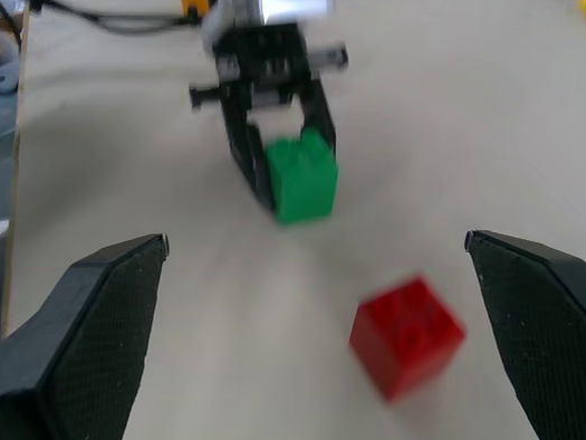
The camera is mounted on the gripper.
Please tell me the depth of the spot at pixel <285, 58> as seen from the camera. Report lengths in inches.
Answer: 9.3
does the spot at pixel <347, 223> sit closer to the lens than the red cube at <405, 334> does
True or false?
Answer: False.
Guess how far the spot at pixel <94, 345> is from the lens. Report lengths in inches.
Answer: 2.6
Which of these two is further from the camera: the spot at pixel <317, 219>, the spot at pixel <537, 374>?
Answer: spot at pixel <317, 219>
